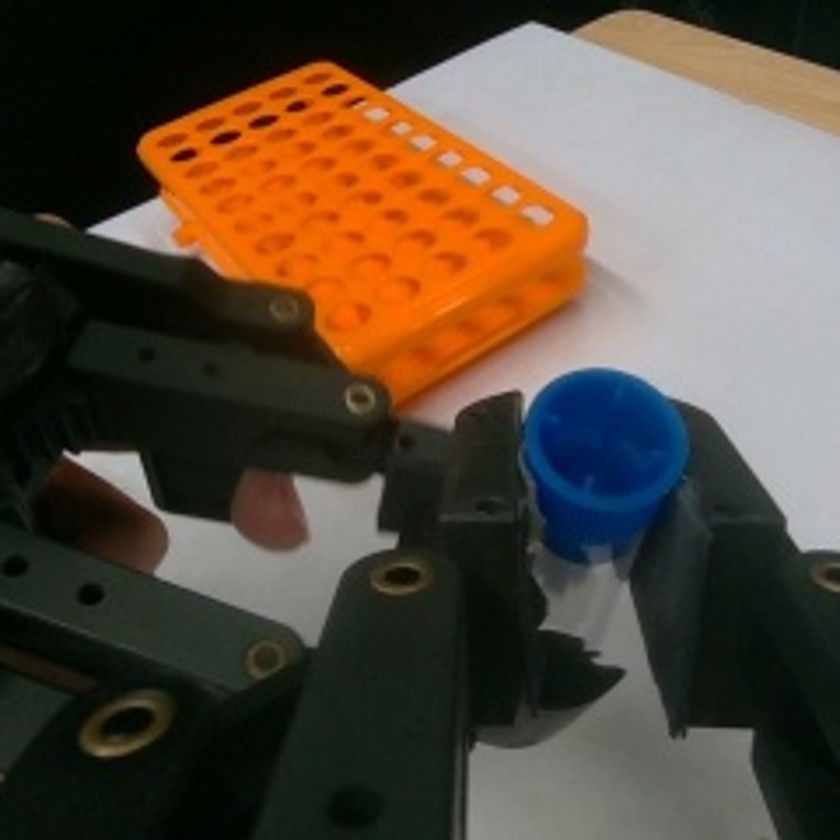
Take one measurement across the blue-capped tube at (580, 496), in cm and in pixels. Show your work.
Actual size ~ 1.5 cm
Opposite edges: (526, 470), (645, 529)
Size in pixels = sqrt((645 - 526)**2 + (529 - 470)**2) = 133 px
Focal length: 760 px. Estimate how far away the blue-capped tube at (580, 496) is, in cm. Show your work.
Depth = focal length * actual size / size in pixels = 760 * 1.5 / 133 = 8.6 cm
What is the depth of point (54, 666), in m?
0.105
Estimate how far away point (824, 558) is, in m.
0.074
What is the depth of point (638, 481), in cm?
9.2
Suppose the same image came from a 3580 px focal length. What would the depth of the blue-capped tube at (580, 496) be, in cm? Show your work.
Depth = focal length * actual size / size in pixels = 3580 * 1.5 / 133 = 40.4 cm
